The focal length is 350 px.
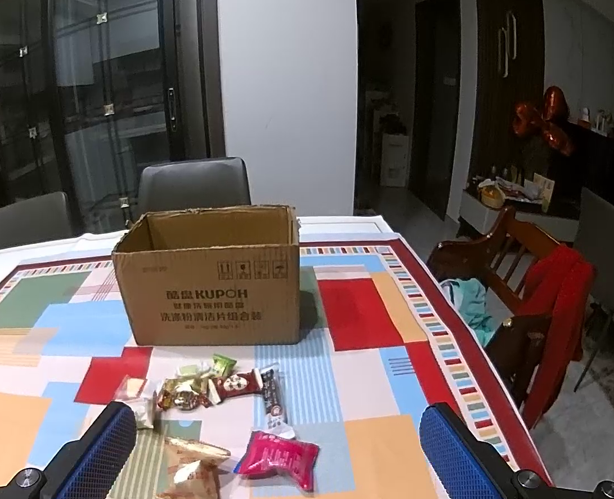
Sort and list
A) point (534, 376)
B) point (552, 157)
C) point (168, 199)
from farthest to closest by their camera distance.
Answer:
point (552, 157) > point (168, 199) > point (534, 376)

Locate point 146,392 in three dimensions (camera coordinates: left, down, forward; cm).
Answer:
(19.0, 16.5, 35.4)

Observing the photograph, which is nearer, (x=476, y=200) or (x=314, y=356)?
(x=314, y=356)

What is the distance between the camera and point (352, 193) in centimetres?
163.7

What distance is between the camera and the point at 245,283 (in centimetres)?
39.7

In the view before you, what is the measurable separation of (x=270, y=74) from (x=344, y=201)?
26.89 inches

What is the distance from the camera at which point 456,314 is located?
20.16 inches

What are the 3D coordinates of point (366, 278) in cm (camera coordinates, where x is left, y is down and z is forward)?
(-10.5, 5.0, 61.2)

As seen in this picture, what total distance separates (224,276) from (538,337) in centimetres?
60.3

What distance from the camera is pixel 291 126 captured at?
146.6 centimetres

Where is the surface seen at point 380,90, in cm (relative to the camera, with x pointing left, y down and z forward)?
(-87.1, -185.7, 369.1)

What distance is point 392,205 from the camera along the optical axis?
3167 mm

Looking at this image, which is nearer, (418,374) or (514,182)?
(418,374)

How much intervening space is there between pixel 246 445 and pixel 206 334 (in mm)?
164

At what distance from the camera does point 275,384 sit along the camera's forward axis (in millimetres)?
370

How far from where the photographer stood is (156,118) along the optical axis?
1.468 metres

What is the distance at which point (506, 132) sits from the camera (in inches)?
87.46

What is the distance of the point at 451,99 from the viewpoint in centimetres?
259.2

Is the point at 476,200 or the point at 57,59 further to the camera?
the point at 476,200

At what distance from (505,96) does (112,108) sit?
8.265 ft

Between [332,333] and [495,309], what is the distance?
23.34 inches

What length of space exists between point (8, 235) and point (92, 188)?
2.702 ft

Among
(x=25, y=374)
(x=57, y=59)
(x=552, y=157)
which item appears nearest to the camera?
(x=25, y=374)
